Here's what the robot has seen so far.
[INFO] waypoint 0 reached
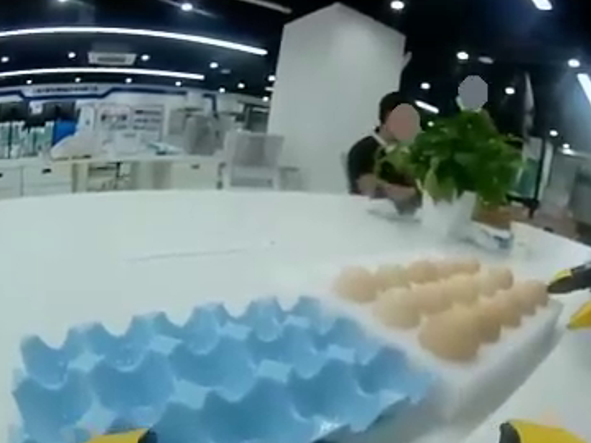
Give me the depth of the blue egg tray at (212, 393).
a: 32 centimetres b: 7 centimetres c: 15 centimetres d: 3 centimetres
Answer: c
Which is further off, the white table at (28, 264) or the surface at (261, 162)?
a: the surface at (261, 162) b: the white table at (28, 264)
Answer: a
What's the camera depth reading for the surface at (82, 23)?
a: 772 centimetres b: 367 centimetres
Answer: b
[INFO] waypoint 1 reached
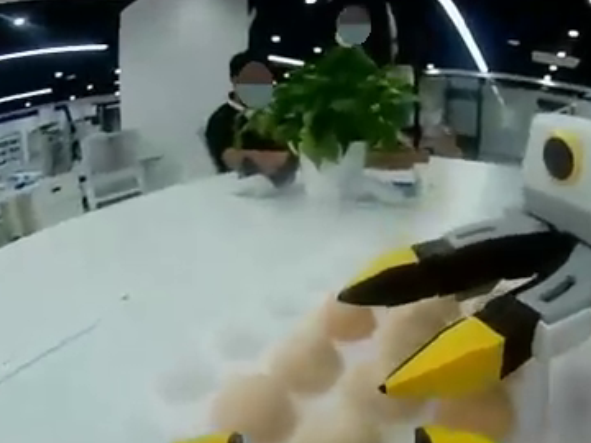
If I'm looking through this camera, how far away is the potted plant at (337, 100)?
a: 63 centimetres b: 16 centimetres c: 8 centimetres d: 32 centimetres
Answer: a
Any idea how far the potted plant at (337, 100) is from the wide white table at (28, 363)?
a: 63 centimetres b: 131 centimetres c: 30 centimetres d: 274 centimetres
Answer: a
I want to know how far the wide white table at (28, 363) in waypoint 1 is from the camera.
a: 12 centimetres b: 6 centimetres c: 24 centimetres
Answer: c
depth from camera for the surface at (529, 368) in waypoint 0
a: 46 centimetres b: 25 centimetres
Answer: b
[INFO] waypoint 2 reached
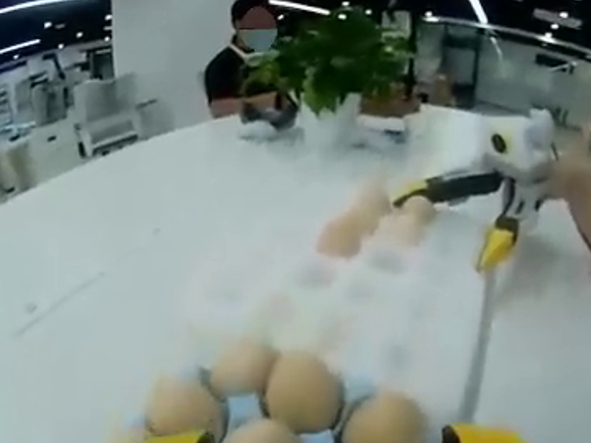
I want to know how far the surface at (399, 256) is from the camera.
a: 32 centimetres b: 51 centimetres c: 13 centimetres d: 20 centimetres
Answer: a
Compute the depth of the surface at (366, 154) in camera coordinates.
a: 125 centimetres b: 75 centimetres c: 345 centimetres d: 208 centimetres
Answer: b
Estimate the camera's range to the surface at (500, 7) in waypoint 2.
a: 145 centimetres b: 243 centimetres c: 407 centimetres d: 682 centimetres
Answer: c
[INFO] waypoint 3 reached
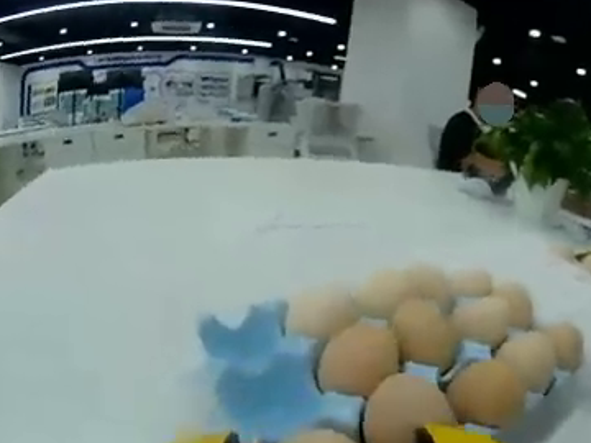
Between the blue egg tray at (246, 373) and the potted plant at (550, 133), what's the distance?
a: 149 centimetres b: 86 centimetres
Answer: b
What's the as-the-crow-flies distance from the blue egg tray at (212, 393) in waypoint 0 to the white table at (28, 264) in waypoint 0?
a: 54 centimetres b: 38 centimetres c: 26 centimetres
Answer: b
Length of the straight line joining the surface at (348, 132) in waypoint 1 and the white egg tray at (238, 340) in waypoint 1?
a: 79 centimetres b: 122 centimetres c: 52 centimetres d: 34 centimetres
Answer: c
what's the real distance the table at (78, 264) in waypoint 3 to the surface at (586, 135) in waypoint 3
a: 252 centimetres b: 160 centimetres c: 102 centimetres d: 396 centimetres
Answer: c
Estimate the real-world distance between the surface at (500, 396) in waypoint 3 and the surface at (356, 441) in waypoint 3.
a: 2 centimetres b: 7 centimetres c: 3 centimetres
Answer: b
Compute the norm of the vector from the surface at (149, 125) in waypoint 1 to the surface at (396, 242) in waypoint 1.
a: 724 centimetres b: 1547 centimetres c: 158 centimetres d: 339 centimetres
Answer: d
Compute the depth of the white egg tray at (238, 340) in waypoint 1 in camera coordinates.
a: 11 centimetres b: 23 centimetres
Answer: b
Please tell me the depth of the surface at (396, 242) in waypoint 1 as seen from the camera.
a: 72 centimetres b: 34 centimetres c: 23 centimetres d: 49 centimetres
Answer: d
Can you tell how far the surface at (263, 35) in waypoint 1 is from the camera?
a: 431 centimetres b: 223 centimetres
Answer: a
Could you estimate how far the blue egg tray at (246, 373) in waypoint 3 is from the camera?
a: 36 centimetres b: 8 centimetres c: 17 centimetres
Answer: c
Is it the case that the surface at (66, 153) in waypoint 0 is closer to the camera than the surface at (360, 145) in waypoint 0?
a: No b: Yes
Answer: a
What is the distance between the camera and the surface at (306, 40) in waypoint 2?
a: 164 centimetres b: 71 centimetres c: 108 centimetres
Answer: b
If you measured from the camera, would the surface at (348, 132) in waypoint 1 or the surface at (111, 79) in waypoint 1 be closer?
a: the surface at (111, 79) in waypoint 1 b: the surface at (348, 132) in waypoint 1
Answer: b
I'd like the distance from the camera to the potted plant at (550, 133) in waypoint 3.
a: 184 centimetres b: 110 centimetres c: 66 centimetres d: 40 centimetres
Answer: c
